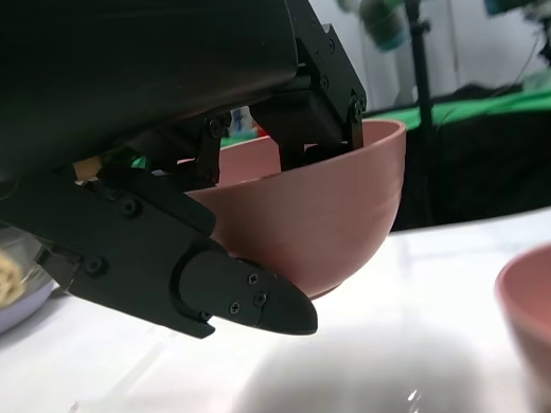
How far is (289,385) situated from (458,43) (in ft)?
6.130

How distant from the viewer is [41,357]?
34.0cm

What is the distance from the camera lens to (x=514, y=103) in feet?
2.488

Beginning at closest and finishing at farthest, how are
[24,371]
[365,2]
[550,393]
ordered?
1. [550,393]
2. [24,371]
3. [365,2]

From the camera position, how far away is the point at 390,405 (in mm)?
198

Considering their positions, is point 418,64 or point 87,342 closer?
point 87,342

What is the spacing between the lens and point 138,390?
0.851 feet

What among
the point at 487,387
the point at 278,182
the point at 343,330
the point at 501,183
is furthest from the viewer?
the point at 501,183

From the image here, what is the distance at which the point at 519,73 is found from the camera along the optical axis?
1.672 m

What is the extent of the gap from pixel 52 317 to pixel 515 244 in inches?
17.53

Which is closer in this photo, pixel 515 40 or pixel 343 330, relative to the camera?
pixel 343 330

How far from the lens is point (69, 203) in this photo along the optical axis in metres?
0.084

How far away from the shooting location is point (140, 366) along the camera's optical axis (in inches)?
11.30

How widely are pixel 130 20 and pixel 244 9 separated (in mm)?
26

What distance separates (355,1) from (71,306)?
4.222 feet

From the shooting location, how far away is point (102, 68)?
0.206 feet

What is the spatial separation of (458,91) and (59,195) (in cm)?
119.1

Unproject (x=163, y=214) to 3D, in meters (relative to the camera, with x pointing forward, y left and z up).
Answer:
(0.099, 0.026, -0.002)

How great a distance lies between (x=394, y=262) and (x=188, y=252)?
0.311 m

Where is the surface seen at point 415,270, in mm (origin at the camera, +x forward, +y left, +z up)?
(353, -120, -55)

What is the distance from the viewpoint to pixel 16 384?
0.305m

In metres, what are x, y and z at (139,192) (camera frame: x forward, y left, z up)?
(0.099, 0.031, 0.003)

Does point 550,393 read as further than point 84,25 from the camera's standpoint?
Yes
